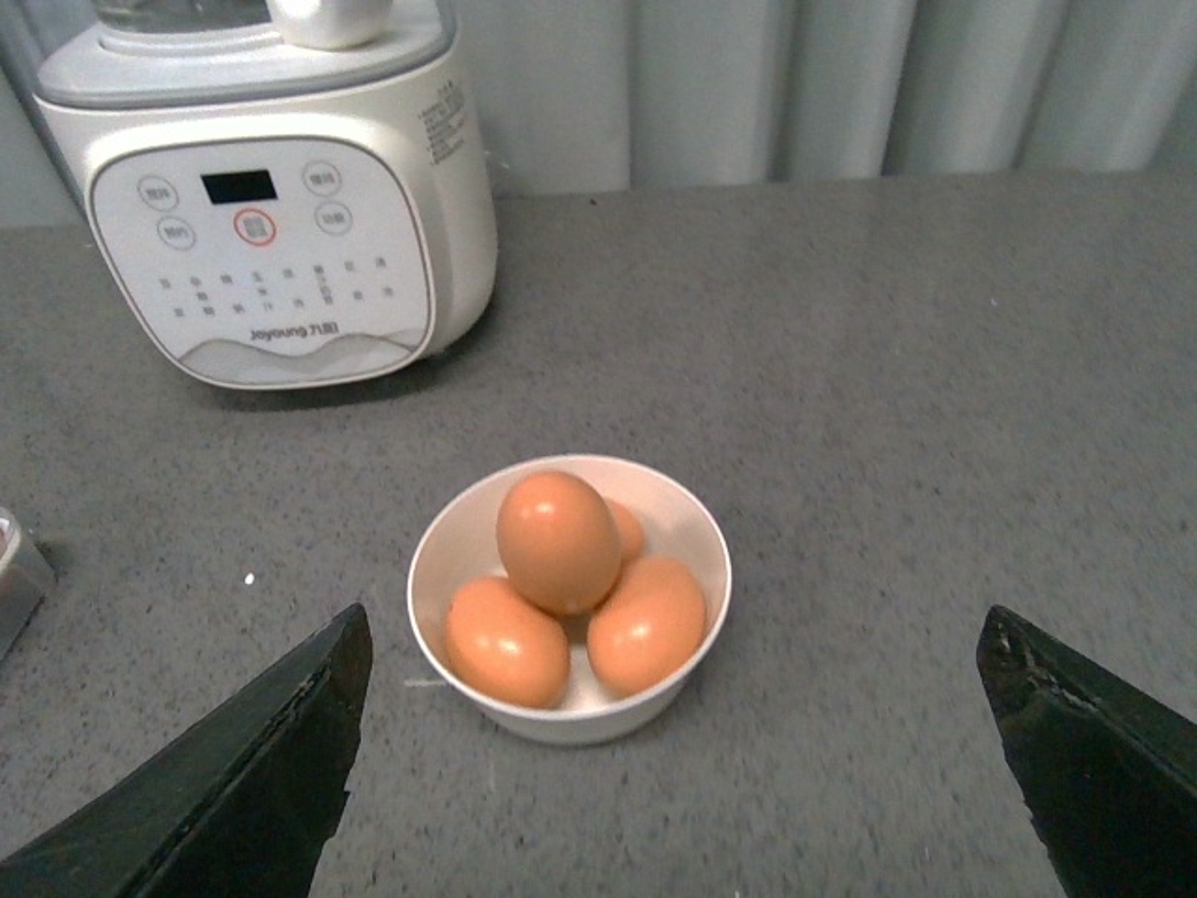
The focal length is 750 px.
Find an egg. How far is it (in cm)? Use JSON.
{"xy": [509, 650], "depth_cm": 25.8}
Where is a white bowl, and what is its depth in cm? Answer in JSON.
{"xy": [455, 552], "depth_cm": 29.7}
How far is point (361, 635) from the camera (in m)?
0.10
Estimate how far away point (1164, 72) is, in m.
0.59
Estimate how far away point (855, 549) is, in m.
0.33
